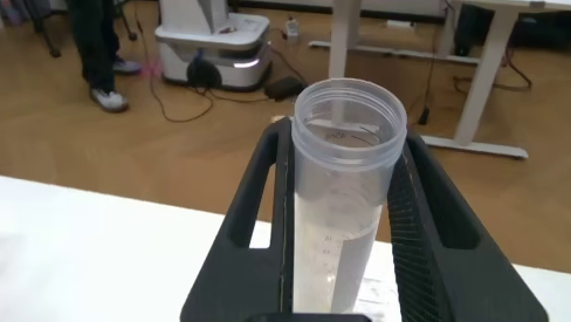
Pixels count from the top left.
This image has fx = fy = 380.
Estimate depth: the surface at (x=128, y=212). A rough figure will do.

approx. 0.5 meters

please estimate depth for the surface at (x=36, y=156)
A rough figure will do.

approx. 1.7 meters

The surface at (x=117, y=24) or the surface at (x=61, y=111): which one is nearer the camera?

the surface at (x=61, y=111)

Now determine: the surface at (x=39, y=46) or the surface at (x=566, y=176), which is farther from the camera?

the surface at (x=39, y=46)

